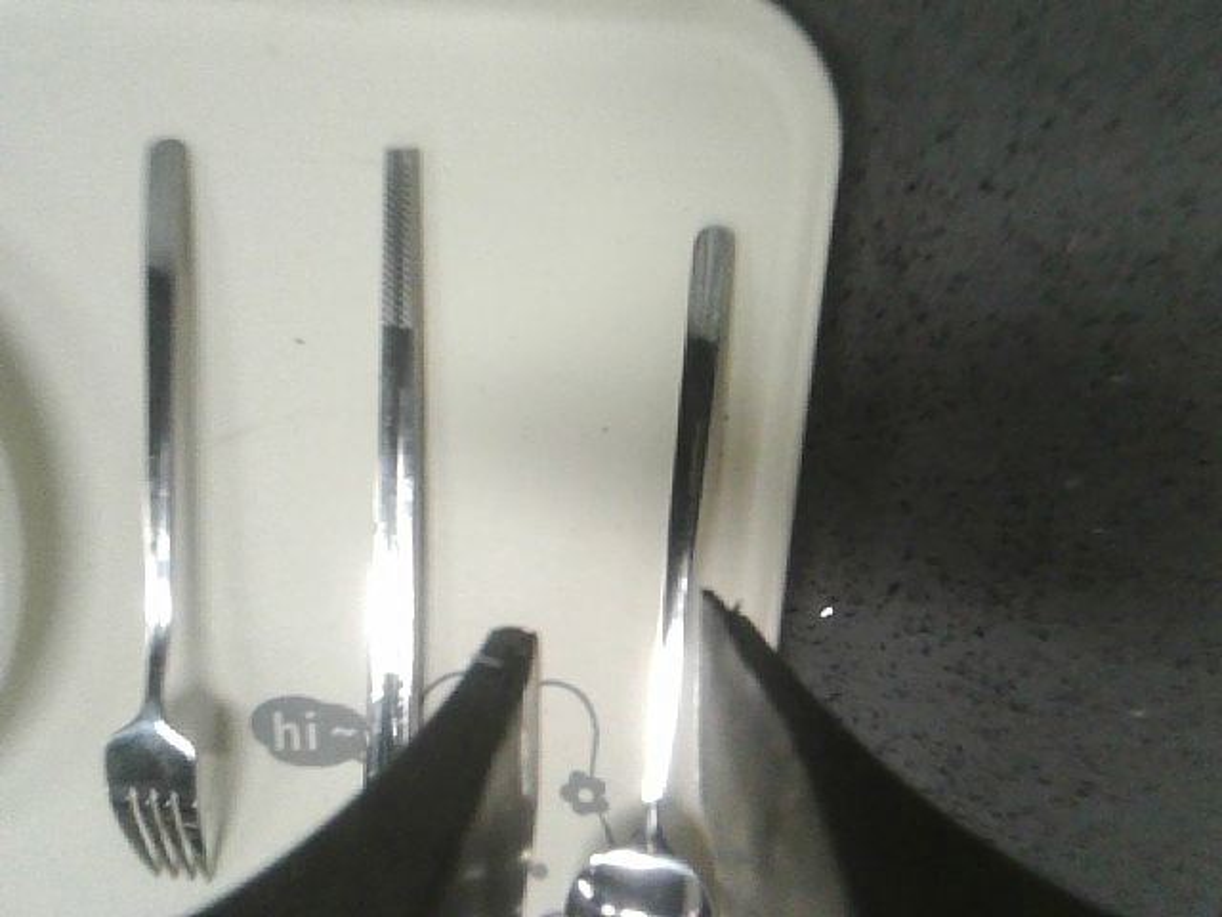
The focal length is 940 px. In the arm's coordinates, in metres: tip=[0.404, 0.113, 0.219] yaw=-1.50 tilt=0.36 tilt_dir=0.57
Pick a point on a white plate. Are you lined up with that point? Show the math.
White plate: pixel (583, 132)
Where the gripper would land: (705, 550)
Error right in the picture ≈ -0.026 m
Error up in the picture ≈ 0.097 m
Picture right, in the arm's axes = (cos(yaw), sin(yaw)) = (cos(-1.50), sin(-1.50)) = (0.071, -0.997)
Picture up, in the arm's axes = (-sin(yaw), cos(yaw)) = (0.997, 0.071)
Move = error right · picture right + error up · picture up = -0.026 · (0.071, -0.997) + 0.097 · (0.997, 0.071) = (0.095, 0.033) m
Goal = tip + move = (0.404, 0.113) + (0.095, 0.033) = (0.499, 0.146) m
Distance to move = √(0.095² + 0.033²) = 0.101 m
Lined up (within 0.02 m)? 0.101 ≥ 0.02, so no
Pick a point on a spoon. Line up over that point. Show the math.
Spoon: pixel (646, 879)
Where the gripper would land: (705, 550)
Error right in the picture ≈ -0.016 m
Error up in the picture ≈ -0.080 m
Picture right, in the arm's axes = (cos(yaw), sin(yaw)) = (cos(-1.50), sin(-1.50)) = (0.071, -0.997)
Picture up, in the arm's axes = (-sin(yaw), cos(yaw)) = (0.997, 0.071)
Move = error right · picture right + error up · picture up = -0.016 · (0.071, -0.997) + (-0.080) · (0.997, 0.071) = (-0.081, 0.010) m
Goal = tip + move = (0.404, 0.113) + (-0.081, 0.010) = (0.323, 0.123) m
Distance to move = √((-0.081)² + 0.010²) = 0.082 m
Lined up before moving (within 0.02 m)? 0.082 ≥ 0.02, so no
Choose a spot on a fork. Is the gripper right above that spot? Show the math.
Fork: pixel (149, 755)
Where the gripper would land: (705, 550)
Error right in the picture ≈ -0.133 m
Error up in the picture ≈ -0.047 m
Picture right, in the arm's axes = (cos(yaw), sin(yaw)) = (cos(-1.50), sin(-1.50)) = (0.071, -0.997)
Picture up, in the arm's axes = (-sin(yaw), cos(yaw)) = (0.997, 0.071)
Move = error right · picture right + error up · picture up = -0.133 · (0.071, -0.997) + (-0.047) · (0.997, 0.071) = (-0.056, 0.129) m
Goal = tip + move = (0.404, 0.113) + (-0.056, 0.129) = (0.348, 0.242) m
Distance to move = √((-0.056)² + 0.129²) = 0.141 m
Lined up (within 0.02 m)? 0.141 ≥ 0.02, so no
